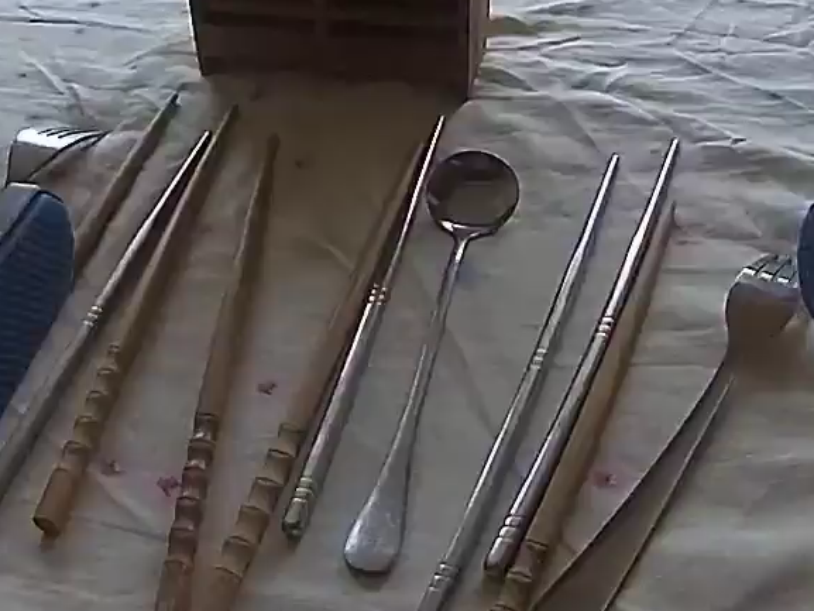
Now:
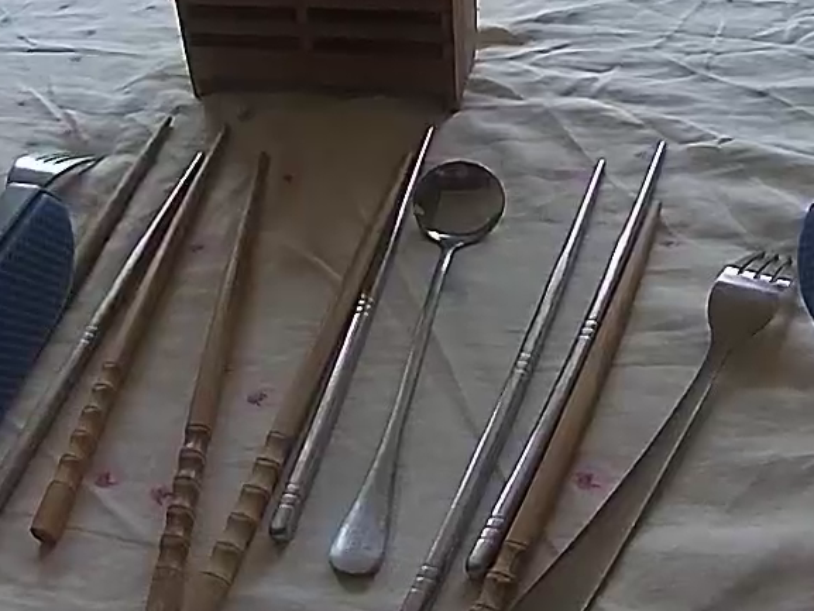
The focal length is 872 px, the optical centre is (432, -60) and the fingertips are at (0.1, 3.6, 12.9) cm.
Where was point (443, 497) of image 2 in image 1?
[460, 495]
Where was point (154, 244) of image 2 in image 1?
[161, 225]
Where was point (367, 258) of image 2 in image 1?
[379, 248]
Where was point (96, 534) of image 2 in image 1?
[102, 524]
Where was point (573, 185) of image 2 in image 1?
[587, 180]
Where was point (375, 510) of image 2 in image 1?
[391, 506]
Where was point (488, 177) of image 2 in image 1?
[503, 168]
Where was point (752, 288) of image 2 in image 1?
[770, 290]
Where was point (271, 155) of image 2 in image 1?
[281, 139]
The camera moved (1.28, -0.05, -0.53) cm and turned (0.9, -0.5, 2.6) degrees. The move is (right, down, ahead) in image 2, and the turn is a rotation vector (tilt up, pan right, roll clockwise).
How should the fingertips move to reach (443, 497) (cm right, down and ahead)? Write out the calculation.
Same point in image 1: (460, 495)
Lens distortion: too large to triangulate
Estimated depth ≈ 19.7 cm
Right of the camera ≈ 0.3 cm
Down from the camera ≈ 14.8 cm
From the fingertips = (right, down, depth) − fingertips = (0.3, 14.8, 19.7) − (0.1, 3.6, 12.9) = (0.2, 11.2, 6.8) cm
Between the fingers? no
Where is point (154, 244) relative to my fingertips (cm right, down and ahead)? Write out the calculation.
Same point in image 1: (161, 225)
Lens distortion: too large to triangulate
Estimated depth ≈ 31.1 cm
Right of the camera ≈ -10.8 cm
Down from the camera ≈ 11.8 cm
From the fingertips = (right, down, depth) − fingertips = (-10.8, 11.8, 31.1) − (0.1, 3.6, 12.9) = (-10.9, 8.2, 18.2) cm
Between the fingers? no
